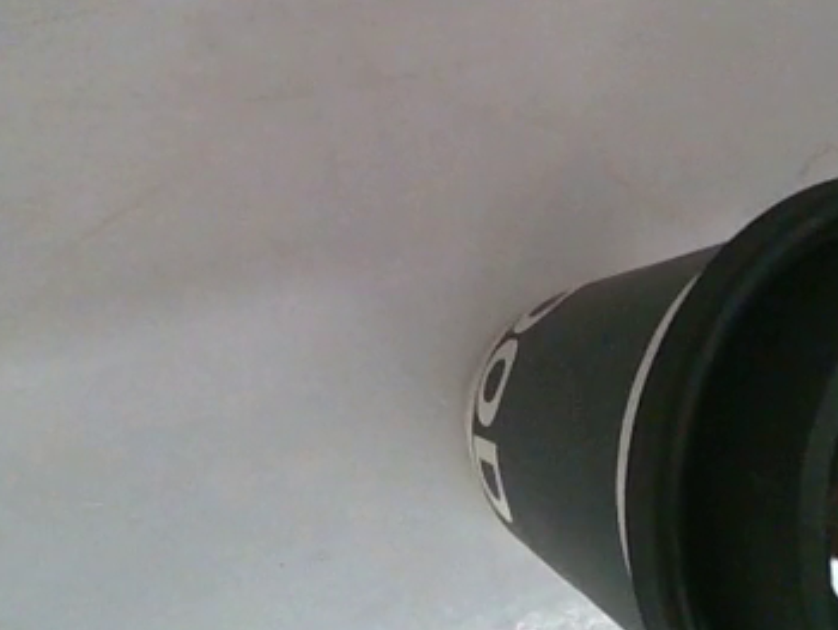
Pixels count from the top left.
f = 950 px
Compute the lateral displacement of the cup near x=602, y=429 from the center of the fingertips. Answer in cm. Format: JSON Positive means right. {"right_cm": 2.6}
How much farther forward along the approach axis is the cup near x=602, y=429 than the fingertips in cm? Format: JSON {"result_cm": 4.4}
